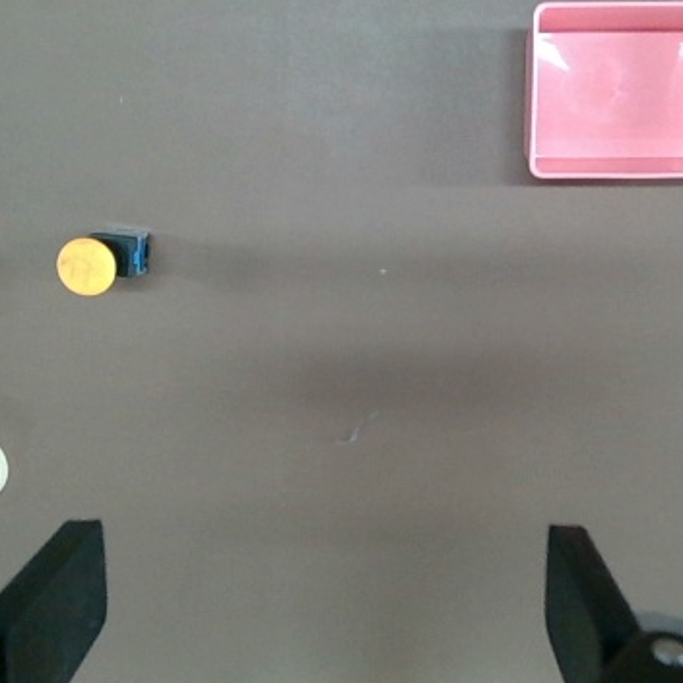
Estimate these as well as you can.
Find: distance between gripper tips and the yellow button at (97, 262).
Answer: roughly 38.4 cm
